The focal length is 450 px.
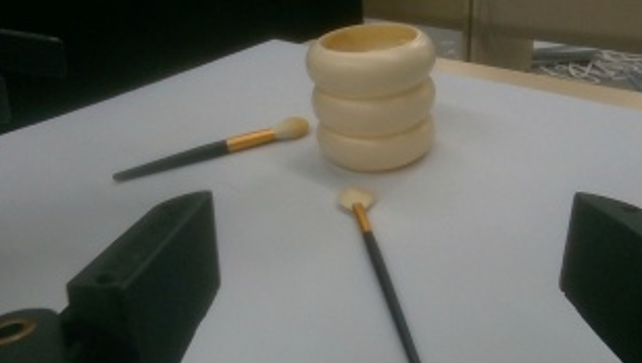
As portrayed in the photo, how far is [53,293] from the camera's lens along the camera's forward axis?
0.301 metres

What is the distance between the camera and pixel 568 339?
21.8cm

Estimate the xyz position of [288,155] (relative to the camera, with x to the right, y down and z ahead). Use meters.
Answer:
(-0.029, -0.024, 0.416)

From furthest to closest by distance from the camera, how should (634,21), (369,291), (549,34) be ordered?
(549,34) > (634,21) > (369,291)

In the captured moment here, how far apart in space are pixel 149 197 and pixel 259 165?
0.312ft

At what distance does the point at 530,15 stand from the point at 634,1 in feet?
1.037

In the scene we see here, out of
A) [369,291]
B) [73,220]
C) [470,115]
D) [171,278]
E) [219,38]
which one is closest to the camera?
[171,278]

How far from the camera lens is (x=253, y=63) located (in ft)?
2.128

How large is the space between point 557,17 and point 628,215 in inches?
66.08

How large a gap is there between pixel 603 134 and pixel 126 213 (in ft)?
1.320

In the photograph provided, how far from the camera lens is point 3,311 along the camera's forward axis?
29.3 centimetres

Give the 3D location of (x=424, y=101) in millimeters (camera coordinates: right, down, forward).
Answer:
(80, -62, 348)

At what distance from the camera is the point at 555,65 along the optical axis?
2.139 m

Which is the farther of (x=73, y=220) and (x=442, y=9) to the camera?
(x=442, y=9)

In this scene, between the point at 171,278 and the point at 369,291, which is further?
the point at 369,291

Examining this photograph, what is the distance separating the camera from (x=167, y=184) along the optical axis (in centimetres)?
40.0

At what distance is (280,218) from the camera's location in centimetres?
33.8

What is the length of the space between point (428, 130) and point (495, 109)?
0.377 ft

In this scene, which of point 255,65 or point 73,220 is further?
point 255,65

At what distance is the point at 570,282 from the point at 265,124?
1.350ft

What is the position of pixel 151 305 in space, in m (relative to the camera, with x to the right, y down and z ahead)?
(-0.027, 0.020, 0.073)

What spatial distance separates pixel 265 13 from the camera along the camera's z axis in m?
1.201

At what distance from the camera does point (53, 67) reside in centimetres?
30.4
